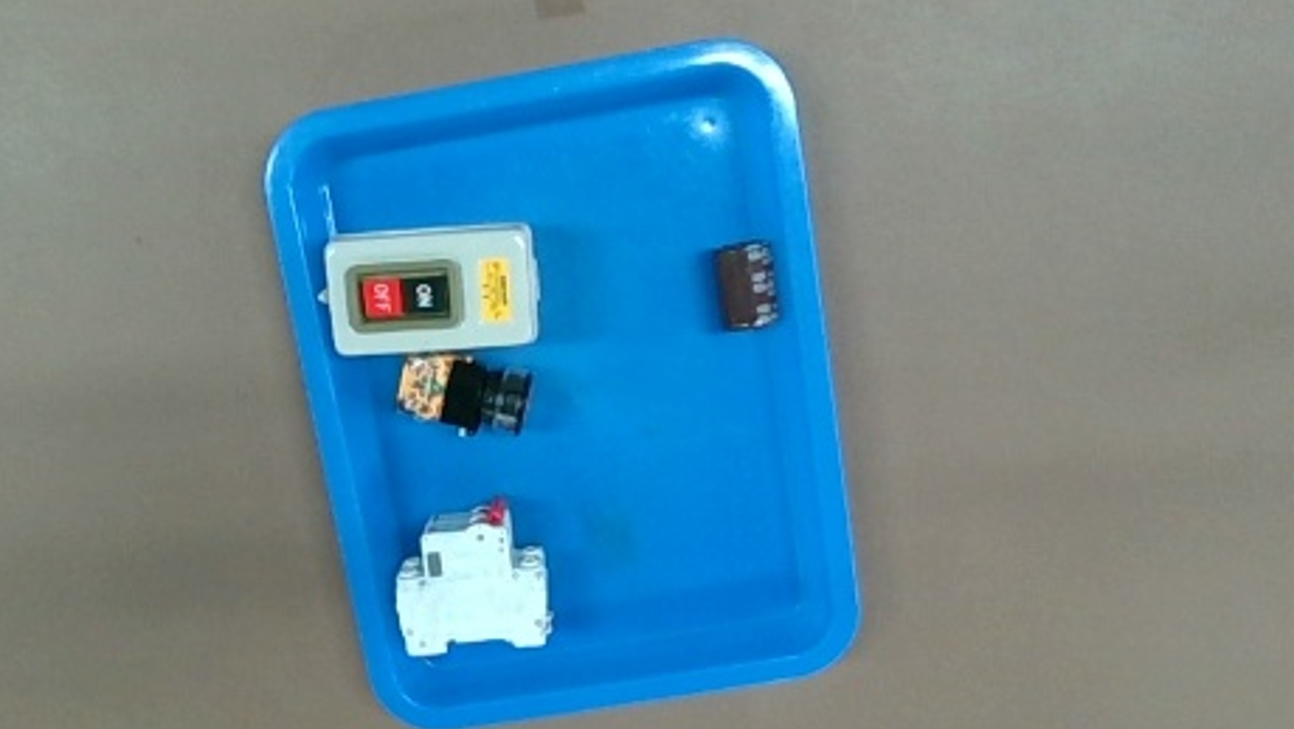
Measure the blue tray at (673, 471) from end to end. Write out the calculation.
Physical size ≈ 32.9 cm
Opposite edges: (518, 78), (622, 703)
Size in pixels = √((622 − 518)² + (703 − 78)²) = 634 px
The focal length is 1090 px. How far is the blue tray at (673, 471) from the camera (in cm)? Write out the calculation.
Distance = focal length × physical size / size in pixels = 1090 × 32.9 / 634 = 56.6 cm
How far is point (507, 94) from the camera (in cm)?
52.9
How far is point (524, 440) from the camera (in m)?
0.59
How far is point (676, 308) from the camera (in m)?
0.57
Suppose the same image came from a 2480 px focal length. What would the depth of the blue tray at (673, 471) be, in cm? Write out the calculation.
Distance = focal length × physical size / size in pixels = 2480 × 32.9 / 634 = 128.7 cm
